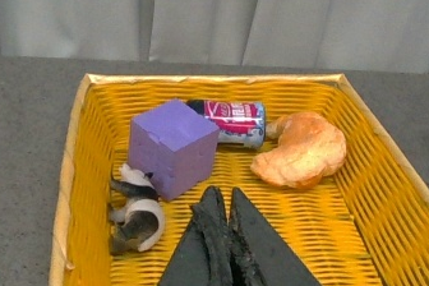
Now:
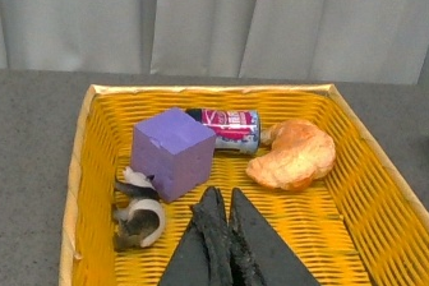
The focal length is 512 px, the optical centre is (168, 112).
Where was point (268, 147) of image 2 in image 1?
[275, 141]
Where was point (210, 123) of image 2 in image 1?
[212, 115]
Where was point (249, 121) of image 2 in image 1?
[254, 114]
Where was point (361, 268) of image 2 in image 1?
[374, 274]
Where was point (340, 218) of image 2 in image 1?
[350, 219]
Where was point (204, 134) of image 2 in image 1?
[207, 129]
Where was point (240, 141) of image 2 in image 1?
[245, 134]
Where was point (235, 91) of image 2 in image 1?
[239, 81]
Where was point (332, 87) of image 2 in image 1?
[342, 77]
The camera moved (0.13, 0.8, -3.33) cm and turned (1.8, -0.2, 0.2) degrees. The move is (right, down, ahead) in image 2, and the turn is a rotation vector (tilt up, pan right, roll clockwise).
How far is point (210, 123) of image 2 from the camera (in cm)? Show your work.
Match in image 1: (212, 115)
Lens distortion: small
Without the rotation = (212, 115) rotated by (-1.8, 0.2, -0.2) degrees = (214, 131)
Disparity in y = 131 - 123 = 8 px, too small to triangulate
Estimated depth ~ 53.0 cm
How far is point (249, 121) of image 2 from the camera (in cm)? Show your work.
Match in image 1: (254, 114)
Lens distortion: small
Without the rotation = (254, 114) rotated by (-1.8, 0.2, -0.2) degrees = (256, 130)
Disparity in y = 130 - 121 = 9 px, too small to triangulate
Estimated depth ~ 53.5 cm
